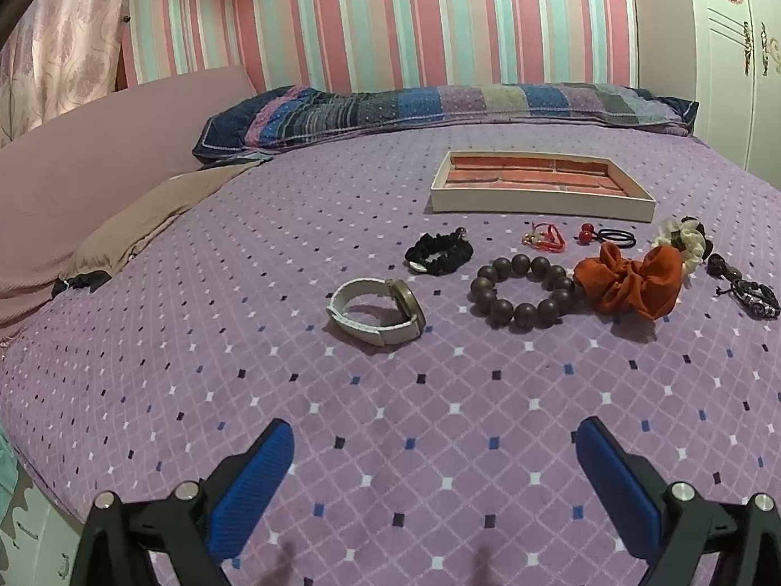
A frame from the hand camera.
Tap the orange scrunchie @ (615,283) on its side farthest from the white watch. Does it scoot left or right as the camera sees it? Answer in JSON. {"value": "left"}
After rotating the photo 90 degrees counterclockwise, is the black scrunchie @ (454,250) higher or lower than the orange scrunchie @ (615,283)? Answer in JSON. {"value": "lower"}
